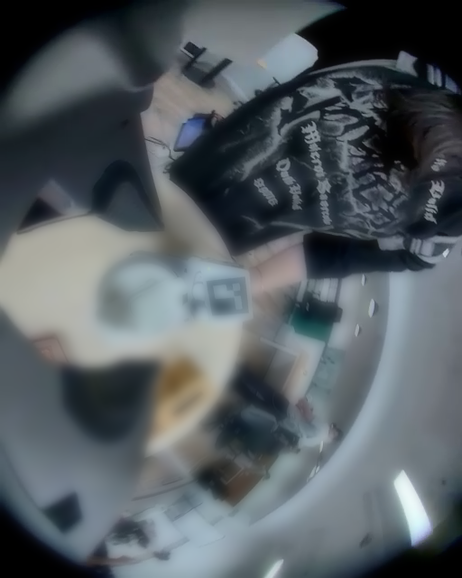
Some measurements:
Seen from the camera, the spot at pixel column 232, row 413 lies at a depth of 2.12 metres.
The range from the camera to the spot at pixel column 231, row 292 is 0.18 metres.
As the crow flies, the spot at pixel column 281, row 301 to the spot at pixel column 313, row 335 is 1.10 metres.
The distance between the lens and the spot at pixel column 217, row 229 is 0.38 metres.
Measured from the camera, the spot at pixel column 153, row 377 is 0.06 metres away.
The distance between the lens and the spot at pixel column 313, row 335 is 2.61 metres.
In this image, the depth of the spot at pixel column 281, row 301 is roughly 2.62 metres.
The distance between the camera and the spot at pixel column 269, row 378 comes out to 2.64 metres.
